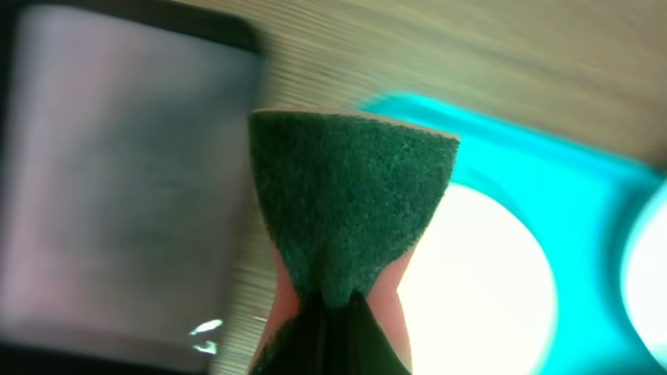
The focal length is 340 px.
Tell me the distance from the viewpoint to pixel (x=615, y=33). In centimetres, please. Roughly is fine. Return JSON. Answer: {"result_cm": 26}
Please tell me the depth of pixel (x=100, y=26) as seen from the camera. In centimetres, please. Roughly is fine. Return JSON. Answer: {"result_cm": 24}
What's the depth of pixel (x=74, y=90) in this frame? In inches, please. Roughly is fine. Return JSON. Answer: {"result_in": 10}
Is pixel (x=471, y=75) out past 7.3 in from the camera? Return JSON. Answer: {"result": true}
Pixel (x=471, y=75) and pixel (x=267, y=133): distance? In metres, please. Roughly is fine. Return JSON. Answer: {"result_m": 0.22}
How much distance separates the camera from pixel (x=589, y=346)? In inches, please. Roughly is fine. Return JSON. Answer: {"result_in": 11}
